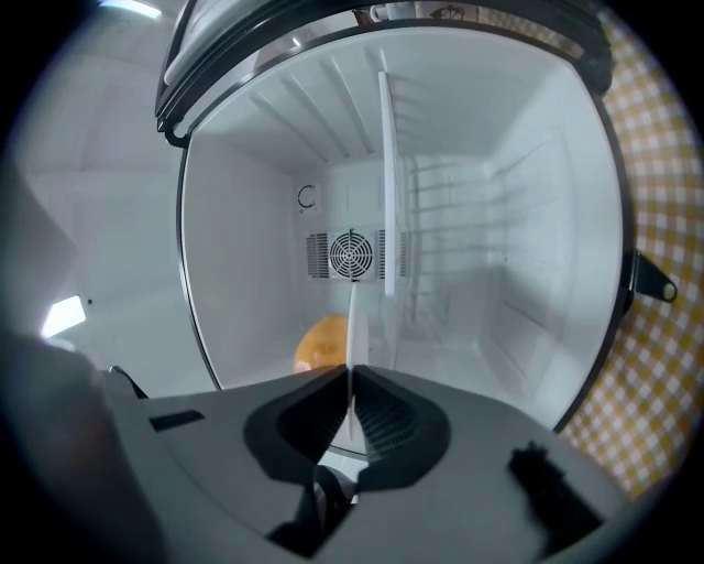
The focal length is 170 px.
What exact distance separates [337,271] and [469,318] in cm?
26.1

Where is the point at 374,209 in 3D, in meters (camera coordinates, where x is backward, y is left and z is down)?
(-0.275, -0.037, -0.126)

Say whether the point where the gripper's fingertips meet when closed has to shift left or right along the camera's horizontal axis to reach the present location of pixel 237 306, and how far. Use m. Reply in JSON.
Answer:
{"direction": "left", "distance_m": 0.168}

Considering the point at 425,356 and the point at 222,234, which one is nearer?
the point at 222,234

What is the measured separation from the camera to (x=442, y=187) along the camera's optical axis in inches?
9.26

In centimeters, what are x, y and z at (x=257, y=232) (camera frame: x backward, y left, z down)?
(-24.8, 15.8, -8.1)

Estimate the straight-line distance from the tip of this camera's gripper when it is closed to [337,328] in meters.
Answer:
0.039

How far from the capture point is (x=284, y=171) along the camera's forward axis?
0.893 feet

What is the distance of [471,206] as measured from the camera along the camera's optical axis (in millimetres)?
227

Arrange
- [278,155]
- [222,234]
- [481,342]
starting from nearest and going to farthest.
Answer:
1. [222,234]
2. [278,155]
3. [481,342]

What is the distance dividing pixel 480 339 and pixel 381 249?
250mm

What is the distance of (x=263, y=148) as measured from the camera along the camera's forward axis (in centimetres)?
19.0

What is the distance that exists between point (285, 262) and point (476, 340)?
15.74 inches

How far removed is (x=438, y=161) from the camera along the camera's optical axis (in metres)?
0.226

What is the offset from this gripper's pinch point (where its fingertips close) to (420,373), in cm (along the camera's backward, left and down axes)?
(-12.3, -11.2, 9.0)

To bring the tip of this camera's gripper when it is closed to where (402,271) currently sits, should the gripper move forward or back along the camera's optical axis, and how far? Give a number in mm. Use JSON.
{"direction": "forward", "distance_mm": 177}

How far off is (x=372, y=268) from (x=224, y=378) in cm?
30.1

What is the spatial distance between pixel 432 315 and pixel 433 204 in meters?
0.194

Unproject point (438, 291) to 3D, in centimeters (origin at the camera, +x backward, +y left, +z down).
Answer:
(-27.2, -14.8, 1.6)

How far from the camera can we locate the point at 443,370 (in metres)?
0.230

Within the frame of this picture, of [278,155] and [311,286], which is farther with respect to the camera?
[311,286]

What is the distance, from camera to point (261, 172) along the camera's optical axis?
22.9cm

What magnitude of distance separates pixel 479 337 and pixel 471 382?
0.098 m

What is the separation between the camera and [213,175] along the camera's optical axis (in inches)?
6.36

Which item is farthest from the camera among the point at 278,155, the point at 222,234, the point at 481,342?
the point at 481,342

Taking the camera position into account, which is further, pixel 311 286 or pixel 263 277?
pixel 311 286

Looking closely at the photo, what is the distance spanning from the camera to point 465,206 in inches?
9.06
